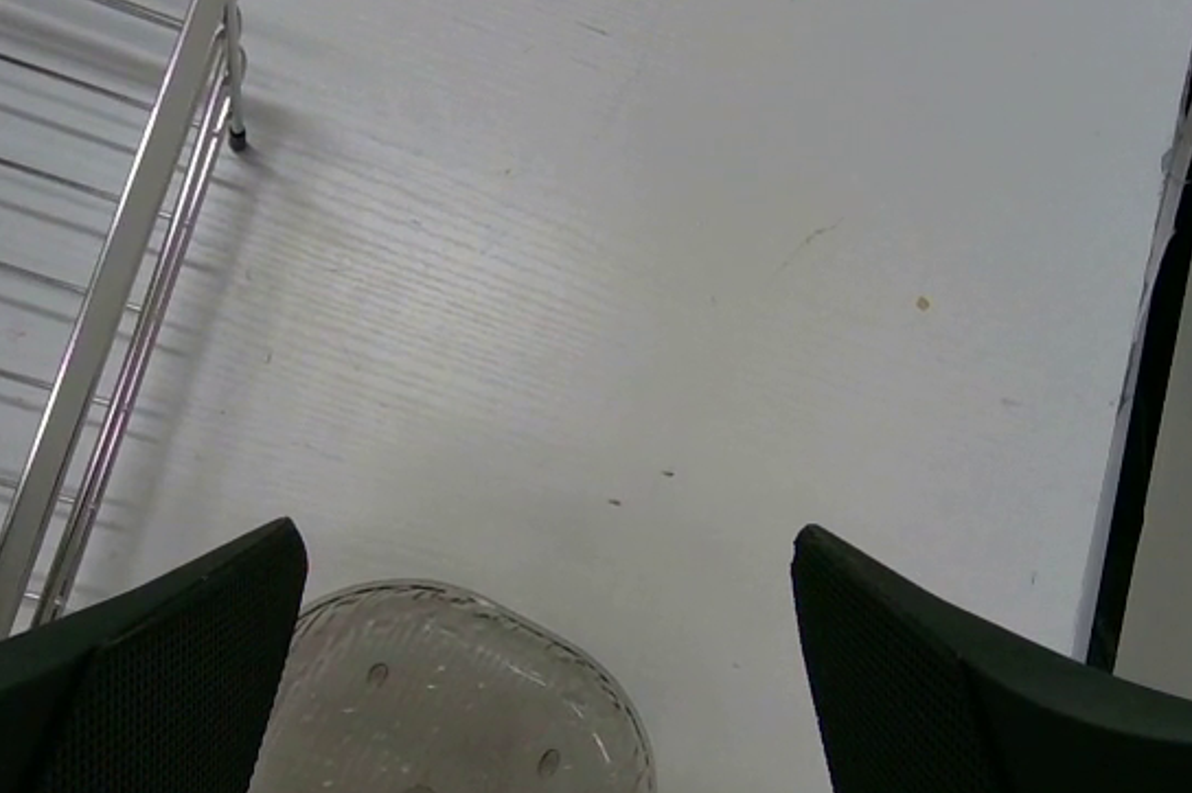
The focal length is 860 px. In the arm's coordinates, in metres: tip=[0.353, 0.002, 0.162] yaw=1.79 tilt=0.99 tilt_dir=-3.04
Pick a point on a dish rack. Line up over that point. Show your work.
Dish rack: at (64, 69)
Where the gripper would land: (490, 537)
Gap right in the image: about -0.144 m
Gap up in the image: about 0.154 m
Image right, in the arm's axes = (cos(yaw), sin(yaw)) = (cos(1.79), sin(1.79)) = (-0.217, 0.976)
Image up, in the arm's axes = (-sin(yaw), cos(yaw)) = (-0.976, -0.217)
Move = gap right * image right + gap up * image up = -0.144 * (-0.217, 0.976) + 0.154 * (-0.976, -0.217) = (-0.119, -0.174) m
New position = tip + move = (0.353, 0.002) + (-0.119, -0.174) = (0.234, -0.172) m
Length of the move = sqrt((-0.119)^2 + (-0.174)^2) = 0.211 m
Lined up before moving (within 0.02 m)? 0.211 >= 0.02, so no
